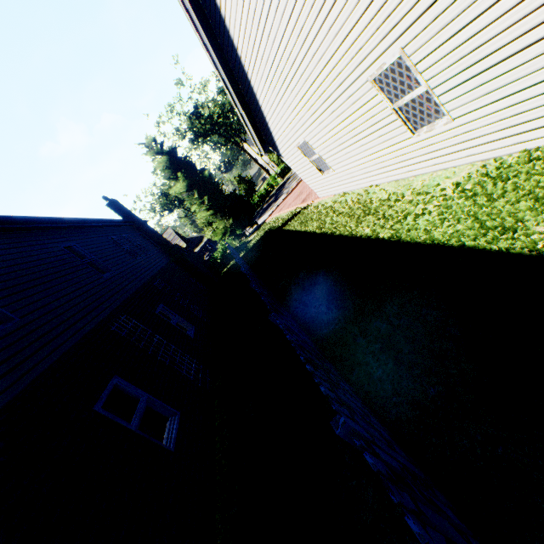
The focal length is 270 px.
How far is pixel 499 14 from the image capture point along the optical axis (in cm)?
332

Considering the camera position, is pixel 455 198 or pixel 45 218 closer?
pixel 455 198

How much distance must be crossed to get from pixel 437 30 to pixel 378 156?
3.41 meters

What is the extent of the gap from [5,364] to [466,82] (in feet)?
26.9

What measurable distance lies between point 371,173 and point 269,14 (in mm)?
4624

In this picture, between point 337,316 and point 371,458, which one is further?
point 337,316

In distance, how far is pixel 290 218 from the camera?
1553 cm

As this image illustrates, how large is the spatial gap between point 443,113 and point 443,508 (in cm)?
629

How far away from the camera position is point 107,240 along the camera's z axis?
472 inches

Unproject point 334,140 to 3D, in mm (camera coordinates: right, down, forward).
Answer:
(1861, -3912, 8102)

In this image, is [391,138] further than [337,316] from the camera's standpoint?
Yes

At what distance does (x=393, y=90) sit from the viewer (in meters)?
6.00

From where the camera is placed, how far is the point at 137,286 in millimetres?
10070

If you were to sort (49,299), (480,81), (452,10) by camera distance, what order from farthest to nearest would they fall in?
(49,299) > (480,81) > (452,10)

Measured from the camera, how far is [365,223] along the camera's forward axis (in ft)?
23.5

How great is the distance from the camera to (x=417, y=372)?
11.0ft

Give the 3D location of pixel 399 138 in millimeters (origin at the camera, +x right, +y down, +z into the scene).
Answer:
(2908, -3024, 6184)

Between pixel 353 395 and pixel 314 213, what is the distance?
29.3 feet

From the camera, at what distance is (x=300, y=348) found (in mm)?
3605

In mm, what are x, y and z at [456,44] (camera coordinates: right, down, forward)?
(2644, -3252, 3891)

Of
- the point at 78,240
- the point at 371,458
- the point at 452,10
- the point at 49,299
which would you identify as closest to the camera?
the point at 371,458

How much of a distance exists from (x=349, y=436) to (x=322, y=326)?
11.6ft

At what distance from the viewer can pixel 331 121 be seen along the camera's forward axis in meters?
7.46
